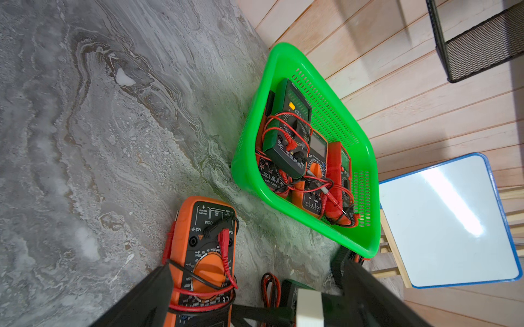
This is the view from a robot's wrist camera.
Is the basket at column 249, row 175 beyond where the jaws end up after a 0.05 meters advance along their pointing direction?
Yes.
